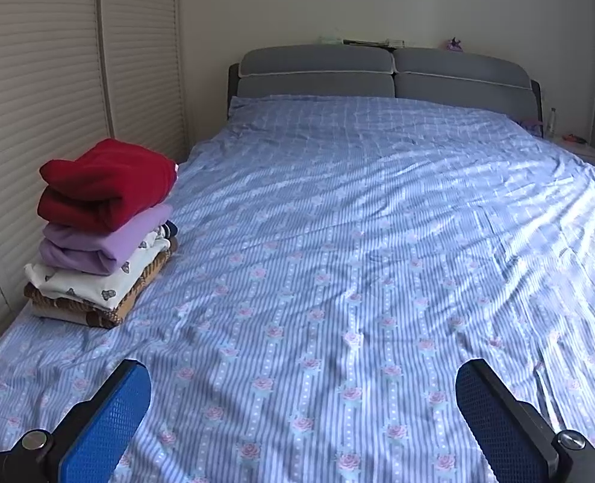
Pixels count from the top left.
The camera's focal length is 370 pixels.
Relative to the camera, pixel (29, 315) sits at a depth of 52 centimetres.
Along the camera's viewing axis, pixel (214, 339) is 47 centimetres out.
Pixel (171, 460) appears at a camera distance of 33 centimetres.
Pixel (177, 67) appears at a camera distance of 218 centimetres.
Comparing how far pixel (471, 153) and pixel (294, 2) are from the camera, the farther is pixel (294, 2).
Looking through the camera, pixel (84, 9) is about 120 centimetres away.
Measured in 3D, the distance from pixel (177, 67) to pixel (294, 2) is 87 centimetres.
